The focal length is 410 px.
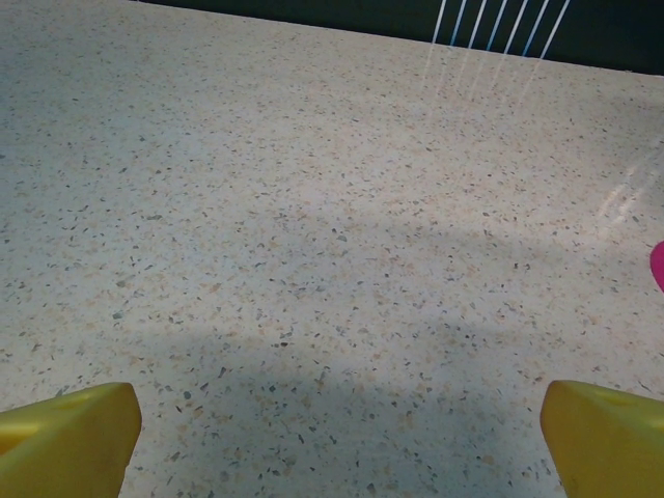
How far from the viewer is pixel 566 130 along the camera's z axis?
313 millimetres

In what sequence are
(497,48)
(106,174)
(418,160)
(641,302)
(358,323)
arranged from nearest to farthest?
(358,323), (641,302), (106,174), (418,160), (497,48)

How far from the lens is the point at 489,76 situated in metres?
0.36

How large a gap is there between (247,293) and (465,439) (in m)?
0.11

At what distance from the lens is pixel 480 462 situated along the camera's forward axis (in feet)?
0.49

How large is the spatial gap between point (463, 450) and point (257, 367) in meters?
0.09

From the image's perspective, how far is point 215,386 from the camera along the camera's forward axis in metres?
0.16

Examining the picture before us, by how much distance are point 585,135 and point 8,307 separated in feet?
1.24

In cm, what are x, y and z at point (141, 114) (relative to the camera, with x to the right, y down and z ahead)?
(-13.1, -9.4, 27.4)

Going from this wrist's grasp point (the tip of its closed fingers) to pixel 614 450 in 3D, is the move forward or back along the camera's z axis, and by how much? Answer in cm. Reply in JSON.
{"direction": "back", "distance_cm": 2.3}

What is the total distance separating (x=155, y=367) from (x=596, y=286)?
0.22 metres

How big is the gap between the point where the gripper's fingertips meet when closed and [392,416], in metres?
0.07

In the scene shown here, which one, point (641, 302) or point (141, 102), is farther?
point (141, 102)

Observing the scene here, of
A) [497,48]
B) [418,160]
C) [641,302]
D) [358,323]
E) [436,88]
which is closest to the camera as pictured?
[358,323]

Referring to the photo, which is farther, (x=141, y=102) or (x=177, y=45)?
(x=177, y=45)

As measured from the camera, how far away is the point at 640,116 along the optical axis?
1.112 feet

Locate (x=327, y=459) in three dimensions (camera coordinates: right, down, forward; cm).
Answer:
(-0.2, 7.5, 14.6)

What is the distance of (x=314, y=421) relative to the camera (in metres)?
0.15

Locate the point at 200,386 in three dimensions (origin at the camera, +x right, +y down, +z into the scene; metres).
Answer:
(-0.052, 0.052, 0.159)

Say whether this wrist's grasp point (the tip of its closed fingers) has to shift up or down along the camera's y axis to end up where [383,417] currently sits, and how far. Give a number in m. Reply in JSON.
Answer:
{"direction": "down", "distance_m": 0.029}

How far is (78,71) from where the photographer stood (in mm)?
303

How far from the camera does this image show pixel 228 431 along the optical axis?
150 millimetres

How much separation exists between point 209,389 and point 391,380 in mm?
74

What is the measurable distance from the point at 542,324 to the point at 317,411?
4.53 inches

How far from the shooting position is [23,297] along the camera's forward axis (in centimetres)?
17.7

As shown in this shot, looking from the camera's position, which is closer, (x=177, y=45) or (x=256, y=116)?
(x=256, y=116)

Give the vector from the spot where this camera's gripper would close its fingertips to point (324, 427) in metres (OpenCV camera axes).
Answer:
(-0.005, 0.032, 0.060)
